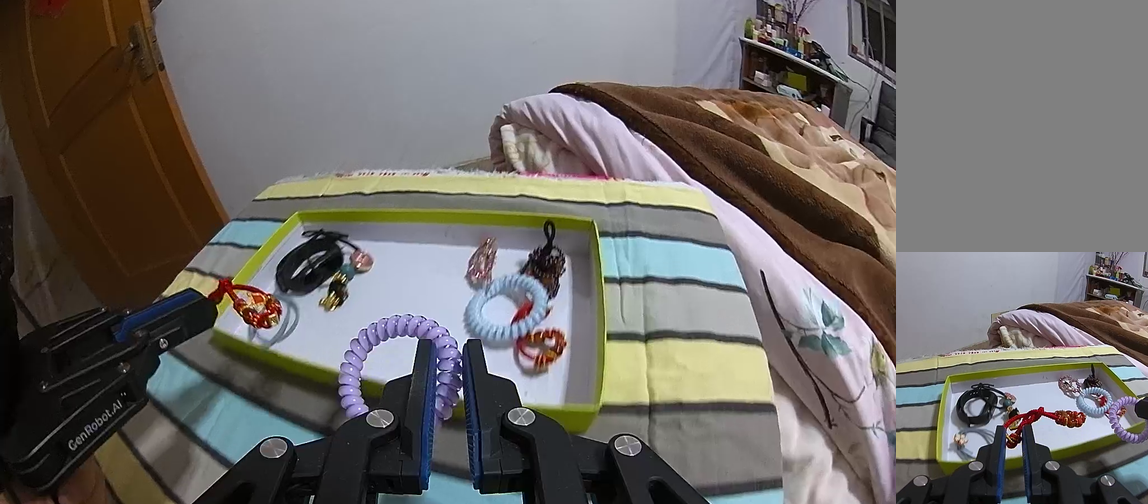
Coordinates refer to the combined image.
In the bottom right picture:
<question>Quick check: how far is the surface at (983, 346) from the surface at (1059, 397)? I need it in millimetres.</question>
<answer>1251 mm</answer>
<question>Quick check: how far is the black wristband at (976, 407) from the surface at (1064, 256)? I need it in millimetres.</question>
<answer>1955 mm</answer>
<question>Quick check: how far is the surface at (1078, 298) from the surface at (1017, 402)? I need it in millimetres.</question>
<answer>2243 mm</answer>
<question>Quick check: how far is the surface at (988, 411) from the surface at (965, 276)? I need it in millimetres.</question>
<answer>1153 mm</answer>
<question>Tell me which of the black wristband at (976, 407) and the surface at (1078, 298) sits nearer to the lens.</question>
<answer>the black wristband at (976, 407)</answer>
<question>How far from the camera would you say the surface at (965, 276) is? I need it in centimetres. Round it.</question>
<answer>105 cm</answer>
